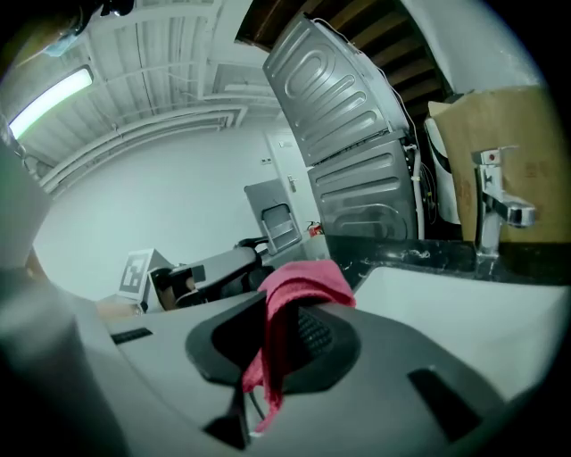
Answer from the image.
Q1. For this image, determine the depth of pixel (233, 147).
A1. about 1.92m

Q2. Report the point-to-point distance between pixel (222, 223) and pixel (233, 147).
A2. about 1.23m

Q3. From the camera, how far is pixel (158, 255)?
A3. about 0.13m

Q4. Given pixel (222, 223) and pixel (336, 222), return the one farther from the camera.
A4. pixel (222, 223)

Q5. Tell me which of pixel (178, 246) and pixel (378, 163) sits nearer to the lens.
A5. pixel (378, 163)

